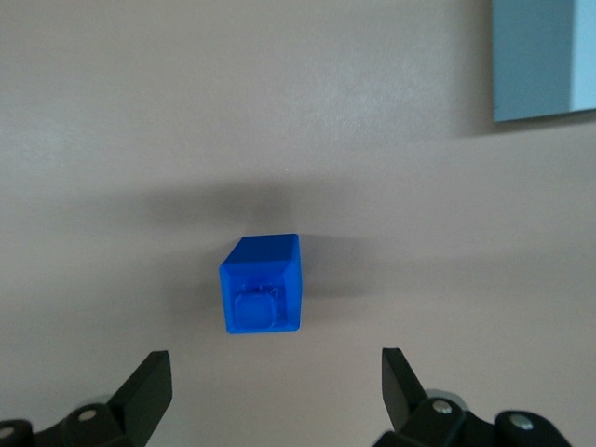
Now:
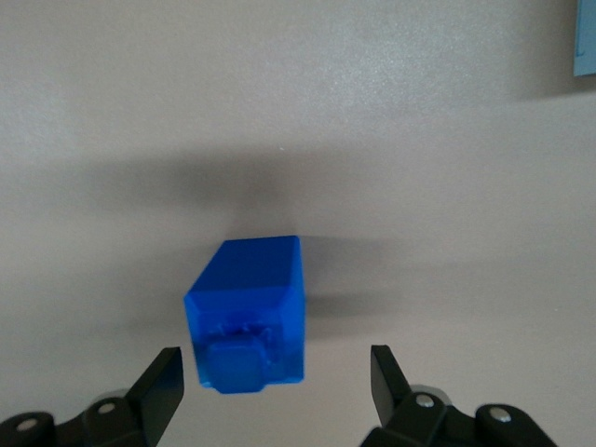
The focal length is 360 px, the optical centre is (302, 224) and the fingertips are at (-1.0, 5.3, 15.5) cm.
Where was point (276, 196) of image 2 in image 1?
[281, 205]
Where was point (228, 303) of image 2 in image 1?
[249, 271]
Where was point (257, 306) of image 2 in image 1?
[268, 273]
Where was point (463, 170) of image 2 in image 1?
[419, 187]
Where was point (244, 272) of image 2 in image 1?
[259, 254]
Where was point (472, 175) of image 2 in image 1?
[426, 190]
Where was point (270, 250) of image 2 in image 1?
[276, 243]
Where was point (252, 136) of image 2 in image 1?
[265, 160]
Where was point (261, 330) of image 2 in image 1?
[271, 289]
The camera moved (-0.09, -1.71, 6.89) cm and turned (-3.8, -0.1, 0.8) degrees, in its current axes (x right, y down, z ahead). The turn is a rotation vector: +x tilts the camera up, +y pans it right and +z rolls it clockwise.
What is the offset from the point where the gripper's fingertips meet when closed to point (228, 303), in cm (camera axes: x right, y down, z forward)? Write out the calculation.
In image 1: (249, 271)
Lens distortion: small
Corrected for the turn = (249, 271) rotated by (3.8, 0.1, -0.8) degrees = (250, 248)
Shift in y = 248 - 303 = -55 px
Pixels from centre = 248 - 224 = 24 px
Depth = (focal length * move down - pixels from centre * move ahead) / shift = (360 * (-1.71) - 24 * 6.89) / (-55) = (-615.6 - 165.36) / (-55) = -780.96 / (-55) = 14.2 cm
Right of the camera = (x - centre x) * depth / focal length = (228 - 302) * 14.2 / 360 = -2.9 cm
Down from the camera = (y - centre y) * depth / focal length = (303 - 224) * 14.2 / 360 = 3.1 cm
Offset = (right, down, depth) - fingertips = (-2.9, 3.1, 14.2) - (-1.0, 5.3, 15.5) = (-1.9, -2.2, -1.3) cm
Between the fingers? no
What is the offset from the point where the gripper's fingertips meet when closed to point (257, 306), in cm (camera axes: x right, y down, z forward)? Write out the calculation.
In image 1: (268, 273)
Lens distortion: small
Corrected for the turn = (268, 273) rotated by (3.8, 0.1, -0.8) degrees = (269, 249)
Shift in y = 249 - 306 = -57 px
Pixels from centre = 249 - 224 = 25 px
Depth = (focal length * move down - pixels from centre * move ahead) / shift = (360 * (-1.71) - 25 * 6.89) / (-57) = (-615.6 - 172.25) / (-57) = -787.85 / (-57) = 13.8 cm
Right of the camera = (x - centre x) * depth / focal length = (257 - 302) * 13.8 / 360 = -1.7 cm
Down from the camera = (y - centre y) * depth / focal length = (306 - 224) * 13.8 / 360 = 3.1 cm
Offset = (right, down, depth) - fingertips = (-1.7, 3.1, 13.8) - (-1.0, 5.3, 15.5) = (-0.7, -2.2, -1.7) cm
Between the fingers? no
